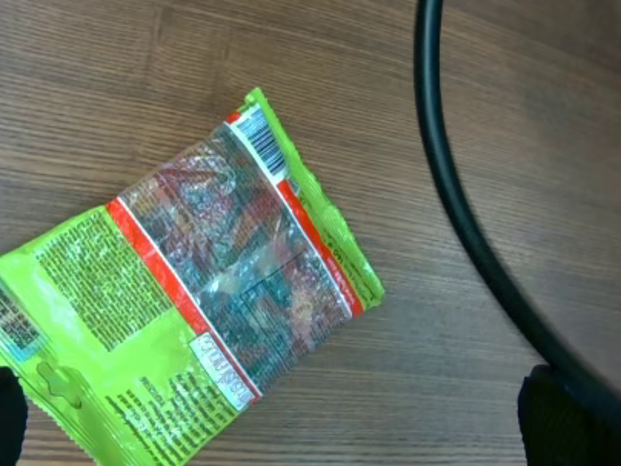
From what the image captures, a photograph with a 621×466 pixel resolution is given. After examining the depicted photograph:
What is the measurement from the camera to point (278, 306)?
260 millimetres

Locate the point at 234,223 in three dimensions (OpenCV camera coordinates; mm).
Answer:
(-38, -5, 247)

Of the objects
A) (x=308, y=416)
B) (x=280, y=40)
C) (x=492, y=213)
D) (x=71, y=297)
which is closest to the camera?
(x=71, y=297)

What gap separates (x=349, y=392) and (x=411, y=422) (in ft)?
0.167

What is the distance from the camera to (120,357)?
0.240 m

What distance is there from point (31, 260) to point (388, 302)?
20.1 cm

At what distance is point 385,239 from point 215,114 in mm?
126

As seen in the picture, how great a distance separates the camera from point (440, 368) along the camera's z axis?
0.333m

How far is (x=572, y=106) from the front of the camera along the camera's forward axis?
364 mm

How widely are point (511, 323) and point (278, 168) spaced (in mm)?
208

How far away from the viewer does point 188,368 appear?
0.818 ft

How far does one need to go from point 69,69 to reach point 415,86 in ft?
0.651

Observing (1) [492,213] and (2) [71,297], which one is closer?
(2) [71,297]

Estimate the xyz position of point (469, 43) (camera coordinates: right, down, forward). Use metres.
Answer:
(0.102, -0.122, 0.325)

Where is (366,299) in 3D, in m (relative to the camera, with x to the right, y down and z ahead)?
(0.031, 0.038, 0.290)

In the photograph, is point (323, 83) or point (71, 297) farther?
point (323, 83)

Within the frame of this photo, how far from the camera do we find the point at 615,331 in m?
0.396

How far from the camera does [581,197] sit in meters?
0.374

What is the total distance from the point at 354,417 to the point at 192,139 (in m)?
0.192

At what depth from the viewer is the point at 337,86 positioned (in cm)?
29.0

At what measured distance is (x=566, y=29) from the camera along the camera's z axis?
35.7cm

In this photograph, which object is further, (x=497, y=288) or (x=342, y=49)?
(x=497, y=288)

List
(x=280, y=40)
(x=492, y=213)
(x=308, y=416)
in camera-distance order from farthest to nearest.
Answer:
(x=492, y=213) → (x=308, y=416) → (x=280, y=40)
